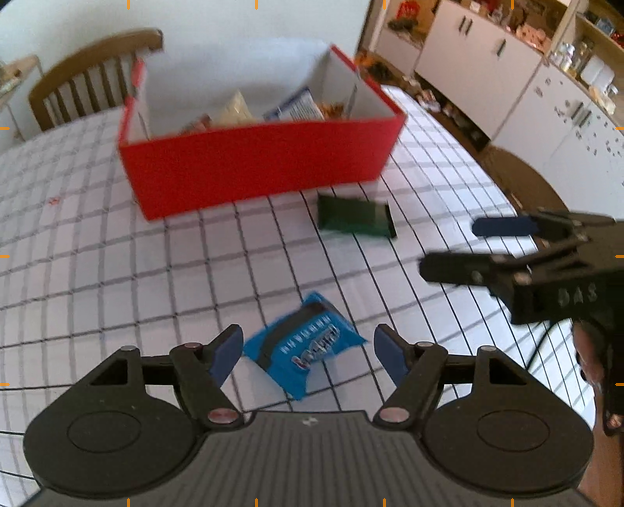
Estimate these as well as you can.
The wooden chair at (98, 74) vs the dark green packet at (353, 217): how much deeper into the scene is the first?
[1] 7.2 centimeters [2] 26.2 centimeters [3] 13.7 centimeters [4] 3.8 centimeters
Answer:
[2] 26.2 centimeters
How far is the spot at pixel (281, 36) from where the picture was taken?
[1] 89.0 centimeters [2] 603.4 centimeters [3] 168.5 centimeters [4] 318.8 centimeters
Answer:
[1] 89.0 centimeters
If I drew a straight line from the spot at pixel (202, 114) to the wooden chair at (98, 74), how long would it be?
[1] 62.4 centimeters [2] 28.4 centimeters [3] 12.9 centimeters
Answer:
[1] 62.4 centimeters
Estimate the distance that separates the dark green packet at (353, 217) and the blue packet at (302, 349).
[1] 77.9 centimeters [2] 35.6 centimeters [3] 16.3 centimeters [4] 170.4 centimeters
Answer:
[3] 16.3 centimeters
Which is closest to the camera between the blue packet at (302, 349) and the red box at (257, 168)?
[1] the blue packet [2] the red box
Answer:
[1] the blue packet
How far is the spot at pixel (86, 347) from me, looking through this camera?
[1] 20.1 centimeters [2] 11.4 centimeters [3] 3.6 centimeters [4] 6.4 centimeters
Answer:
[1] 20.1 centimeters
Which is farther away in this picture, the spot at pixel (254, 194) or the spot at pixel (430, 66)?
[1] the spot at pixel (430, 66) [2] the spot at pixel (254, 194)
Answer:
[1] the spot at pixel (430, 66)
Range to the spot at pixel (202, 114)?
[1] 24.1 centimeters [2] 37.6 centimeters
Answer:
[2] 37.6 centimeters
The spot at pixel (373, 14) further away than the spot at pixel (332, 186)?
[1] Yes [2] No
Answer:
[1] Yes
